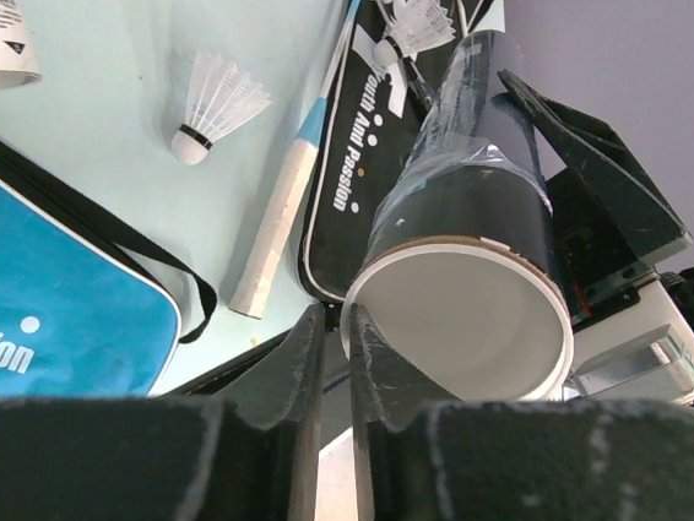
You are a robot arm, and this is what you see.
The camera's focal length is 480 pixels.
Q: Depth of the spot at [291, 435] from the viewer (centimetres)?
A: 6.3 cm
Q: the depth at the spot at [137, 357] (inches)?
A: 13.5 in
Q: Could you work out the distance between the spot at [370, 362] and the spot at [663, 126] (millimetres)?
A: 767 mm
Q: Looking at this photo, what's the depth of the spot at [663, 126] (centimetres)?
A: 68.1 cm
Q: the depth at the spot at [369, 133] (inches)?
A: 19.9 in
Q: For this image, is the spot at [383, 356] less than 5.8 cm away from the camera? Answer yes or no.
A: no
